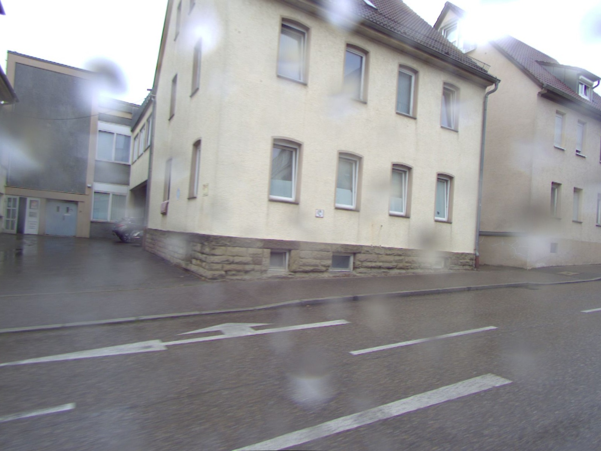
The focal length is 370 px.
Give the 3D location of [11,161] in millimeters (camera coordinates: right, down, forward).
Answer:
(-16751, -3564, 20826)

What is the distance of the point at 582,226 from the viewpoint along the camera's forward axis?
18.4 meters

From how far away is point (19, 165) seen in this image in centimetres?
2100

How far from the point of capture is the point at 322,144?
10.3 m

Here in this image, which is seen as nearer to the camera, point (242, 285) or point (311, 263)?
point (242, 285)

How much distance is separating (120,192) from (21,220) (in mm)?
8090

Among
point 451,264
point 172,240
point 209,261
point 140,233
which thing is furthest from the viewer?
point 140,233

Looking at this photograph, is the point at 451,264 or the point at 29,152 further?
the point at 29,152

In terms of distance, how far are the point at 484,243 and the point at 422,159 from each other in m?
6.95

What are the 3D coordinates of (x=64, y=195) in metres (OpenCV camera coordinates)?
(-14.63, -1.75, 22.35)

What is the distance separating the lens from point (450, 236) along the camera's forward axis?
13320mm

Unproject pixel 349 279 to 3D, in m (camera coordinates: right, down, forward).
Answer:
(1.37, 1.44, 10.41)

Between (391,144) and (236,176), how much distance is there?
5.38m

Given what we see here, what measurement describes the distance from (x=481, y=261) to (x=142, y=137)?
58.4 feet

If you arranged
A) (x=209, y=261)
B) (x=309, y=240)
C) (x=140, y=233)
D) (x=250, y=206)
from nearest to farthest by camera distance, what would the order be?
(x=209, y=261) → (x=250, y=206) → (x=309, y=240) → (x=140, y=233)

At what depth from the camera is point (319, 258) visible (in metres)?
10.4

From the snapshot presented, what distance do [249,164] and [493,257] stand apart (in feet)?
41.7

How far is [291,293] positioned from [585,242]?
16.5m

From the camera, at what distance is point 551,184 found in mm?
17168

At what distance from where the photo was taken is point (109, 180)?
23.5 meters

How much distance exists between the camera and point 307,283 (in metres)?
9.93

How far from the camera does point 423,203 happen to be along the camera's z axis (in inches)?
494
